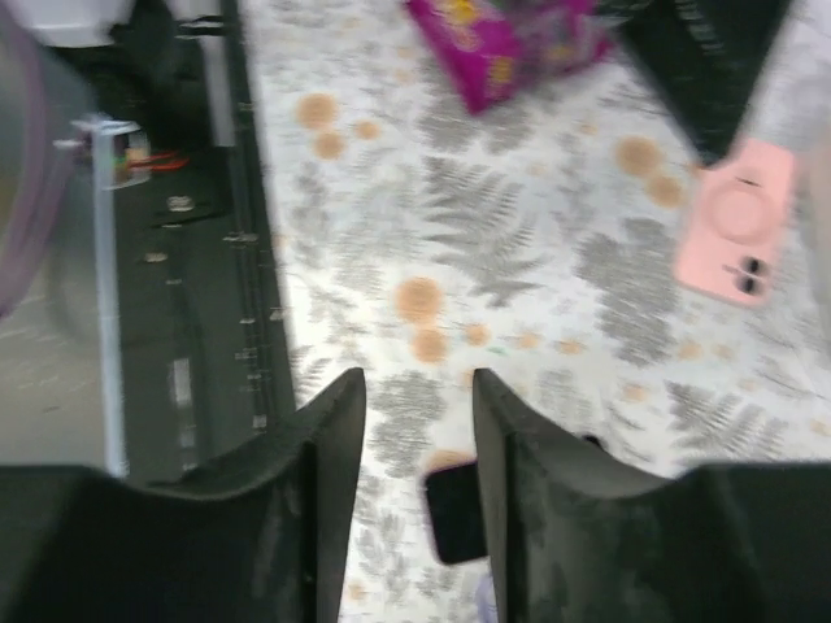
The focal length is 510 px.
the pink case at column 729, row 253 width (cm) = 7.7
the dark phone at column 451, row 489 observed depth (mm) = 388
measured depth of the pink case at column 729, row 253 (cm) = 42.9
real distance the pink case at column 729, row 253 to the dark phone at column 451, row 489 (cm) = 30.6
